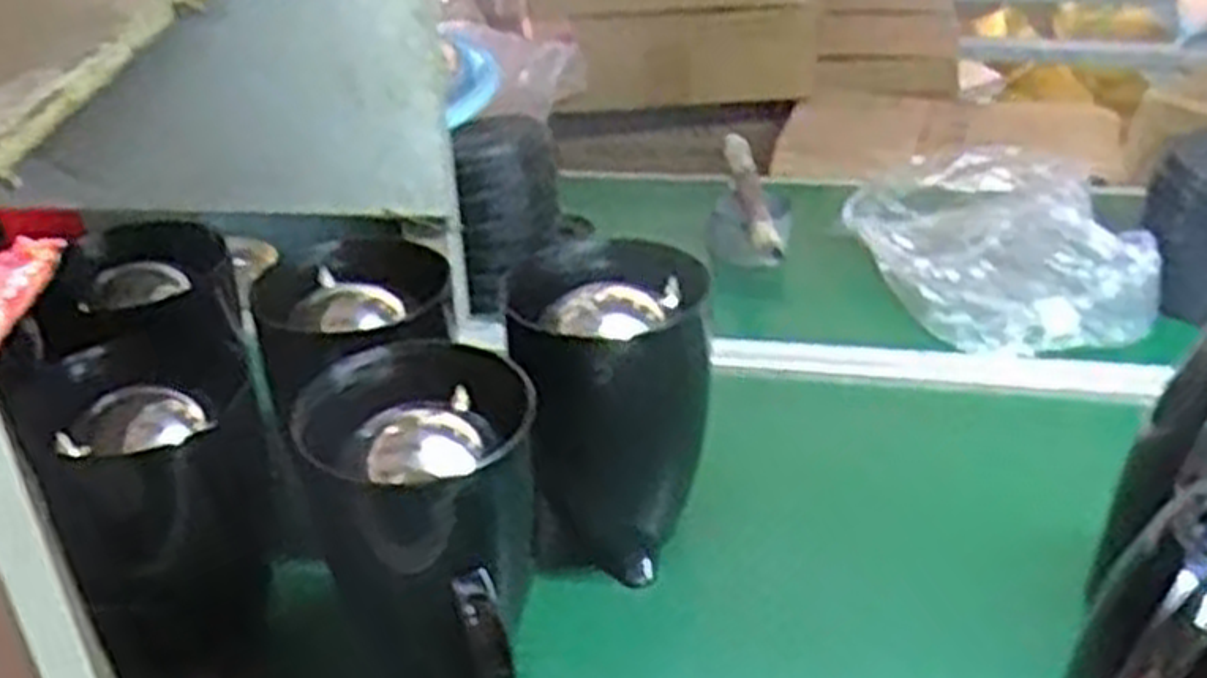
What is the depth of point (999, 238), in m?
1.03
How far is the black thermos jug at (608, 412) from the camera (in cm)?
79.6
